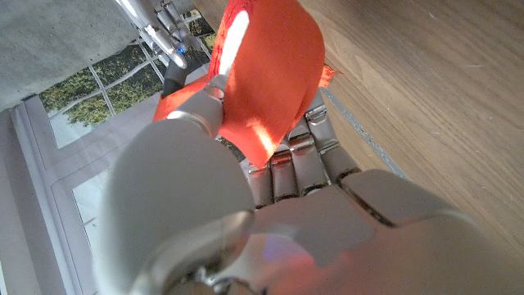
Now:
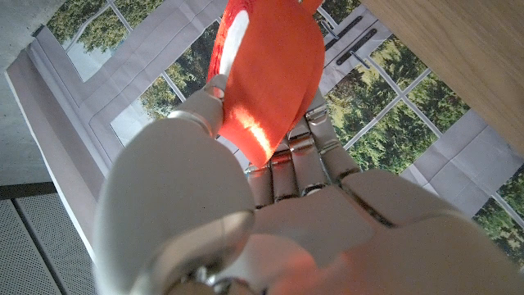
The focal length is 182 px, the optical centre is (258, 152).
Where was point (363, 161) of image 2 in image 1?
hidden
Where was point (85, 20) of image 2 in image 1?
[76, 99]
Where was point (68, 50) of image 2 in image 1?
[52, 118]
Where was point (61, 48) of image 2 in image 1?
[46, 116]
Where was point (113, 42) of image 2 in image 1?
[96, 120]
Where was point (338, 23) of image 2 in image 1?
hidden
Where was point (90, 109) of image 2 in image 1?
[56, 173]
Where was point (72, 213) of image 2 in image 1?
out of view
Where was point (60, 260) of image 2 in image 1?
out of view
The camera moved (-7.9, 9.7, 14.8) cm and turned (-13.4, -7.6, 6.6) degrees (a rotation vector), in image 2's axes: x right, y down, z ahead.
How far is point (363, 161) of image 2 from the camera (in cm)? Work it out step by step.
Same point in image 1: hidden, so can't triangulate
Depth ~ 41.1 cm
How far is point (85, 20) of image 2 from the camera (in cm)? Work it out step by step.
Same point in image 1: (76, 99)
Lens distortion: small, but non-square pixels can throw off triangulation
Depth ~ 54.8 cm
